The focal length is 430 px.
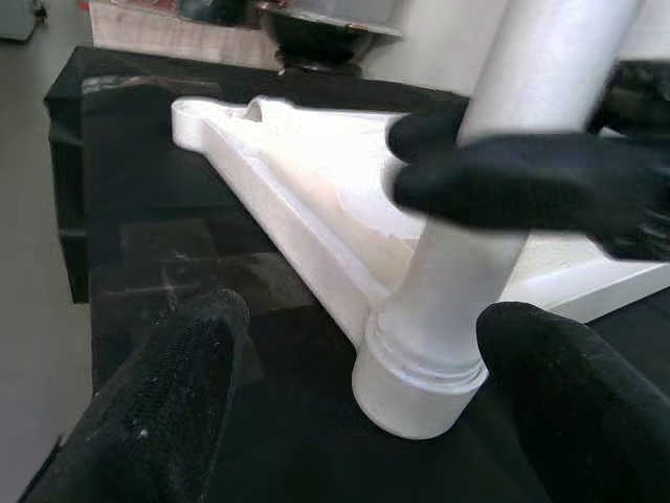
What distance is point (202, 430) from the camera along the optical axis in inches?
2.75

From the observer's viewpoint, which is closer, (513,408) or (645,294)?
(513,408)

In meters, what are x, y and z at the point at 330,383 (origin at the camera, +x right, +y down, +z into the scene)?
(-0.003, 0.056, 0.183)

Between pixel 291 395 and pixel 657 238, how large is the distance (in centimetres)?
13.6

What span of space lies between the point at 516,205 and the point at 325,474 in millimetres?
115

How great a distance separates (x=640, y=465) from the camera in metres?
0.057

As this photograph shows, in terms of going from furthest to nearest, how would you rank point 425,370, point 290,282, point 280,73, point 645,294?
point 280,73 > point 645,294 > point 290,282 > point 425,370

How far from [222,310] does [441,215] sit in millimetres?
51

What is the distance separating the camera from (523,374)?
0.268ft

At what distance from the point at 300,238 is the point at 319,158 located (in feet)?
0.439

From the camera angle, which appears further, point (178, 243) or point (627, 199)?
point (178, 243)

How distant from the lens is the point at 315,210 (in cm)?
27.4

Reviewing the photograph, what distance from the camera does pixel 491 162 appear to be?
82 millimetres

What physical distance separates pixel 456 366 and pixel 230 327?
3.83 inches

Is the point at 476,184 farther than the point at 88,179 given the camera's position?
No

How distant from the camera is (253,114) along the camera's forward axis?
1.293 feet

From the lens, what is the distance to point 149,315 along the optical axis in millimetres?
196

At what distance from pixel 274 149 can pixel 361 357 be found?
222 mm

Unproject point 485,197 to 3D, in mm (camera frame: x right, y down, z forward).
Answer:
(30, -12, 85)

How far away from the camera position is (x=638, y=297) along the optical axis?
315 millimetres

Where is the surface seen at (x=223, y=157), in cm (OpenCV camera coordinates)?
(-9.1, -7.8, 33.3)

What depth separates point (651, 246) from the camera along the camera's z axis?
0.348 feet

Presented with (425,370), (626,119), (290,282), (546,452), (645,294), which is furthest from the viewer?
(645,294)
